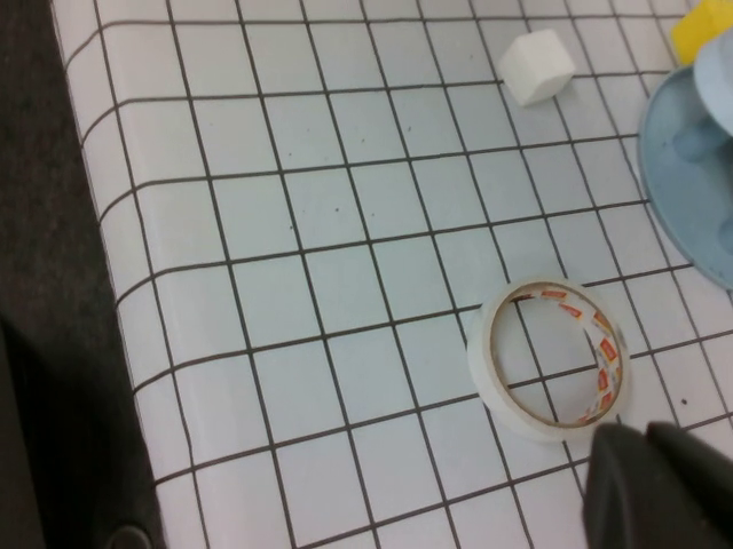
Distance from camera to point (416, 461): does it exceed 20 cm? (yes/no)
yes
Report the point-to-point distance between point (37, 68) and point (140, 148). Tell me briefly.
Roughly 85.4 cm.
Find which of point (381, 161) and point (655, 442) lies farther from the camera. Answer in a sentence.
Point (381, 161) is further away.
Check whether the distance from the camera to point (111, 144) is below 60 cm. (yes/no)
yes
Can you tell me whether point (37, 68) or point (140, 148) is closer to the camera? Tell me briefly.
point (140, 148)
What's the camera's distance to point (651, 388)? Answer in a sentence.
Point (651, 388) sits about 38.4 cm away.
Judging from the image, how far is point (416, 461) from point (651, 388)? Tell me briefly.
~14.6 cm
